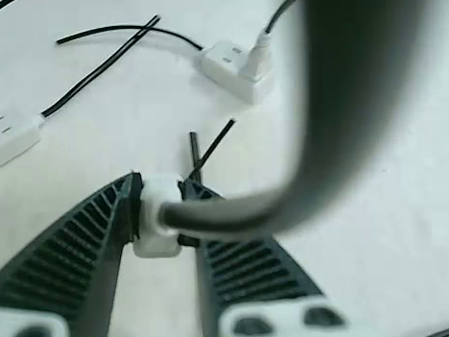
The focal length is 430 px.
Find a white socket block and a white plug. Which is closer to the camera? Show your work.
White socket block: at (156, 242), depth ≈ 12.6 cm
White plug: at (242, 72), depth ≈ 30.2 cm
Comparison: 12.6 < 30.2
Answer: white socket block
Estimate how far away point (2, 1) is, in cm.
38.6
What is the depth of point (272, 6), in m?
0.363
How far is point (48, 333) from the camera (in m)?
0.070
